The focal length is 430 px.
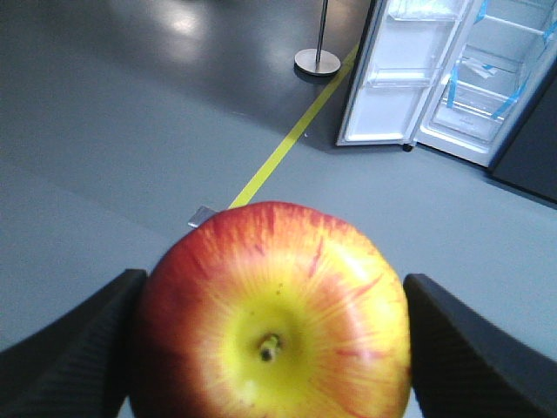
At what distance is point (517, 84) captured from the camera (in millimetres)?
1902

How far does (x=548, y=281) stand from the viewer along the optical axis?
1.608 meters

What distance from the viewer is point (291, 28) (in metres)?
2.841

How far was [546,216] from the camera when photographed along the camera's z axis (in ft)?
6.056

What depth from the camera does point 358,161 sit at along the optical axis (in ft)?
6.463

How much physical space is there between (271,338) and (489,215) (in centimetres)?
193.5

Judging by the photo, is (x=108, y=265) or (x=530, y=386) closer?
(x=530, y=386)

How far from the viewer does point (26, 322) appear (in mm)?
1311

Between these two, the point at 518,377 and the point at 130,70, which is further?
the point at 130,70

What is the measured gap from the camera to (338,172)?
1.902 metres

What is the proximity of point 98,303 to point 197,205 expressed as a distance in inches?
63.93

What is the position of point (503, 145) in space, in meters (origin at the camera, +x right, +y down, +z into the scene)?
(0.988, -0.216, 1.882)

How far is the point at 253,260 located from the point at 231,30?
9.358 feet

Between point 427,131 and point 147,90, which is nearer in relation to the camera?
point 427,131

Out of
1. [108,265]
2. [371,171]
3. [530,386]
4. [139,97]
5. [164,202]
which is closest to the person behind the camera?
[530,386]

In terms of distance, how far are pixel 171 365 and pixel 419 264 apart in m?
1.621

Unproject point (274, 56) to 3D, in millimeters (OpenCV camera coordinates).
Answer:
(-11, -832, 2569)

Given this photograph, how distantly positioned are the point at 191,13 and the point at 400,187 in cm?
187.1

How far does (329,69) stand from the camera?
246.7cm

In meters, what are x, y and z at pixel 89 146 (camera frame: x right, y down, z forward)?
(-0.811, -0.211, 1.876)

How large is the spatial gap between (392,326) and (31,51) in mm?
2755

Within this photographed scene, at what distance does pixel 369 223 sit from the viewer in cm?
171.7

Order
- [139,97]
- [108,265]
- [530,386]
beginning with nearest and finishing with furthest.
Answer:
[530,386], [108,265], [139,97]
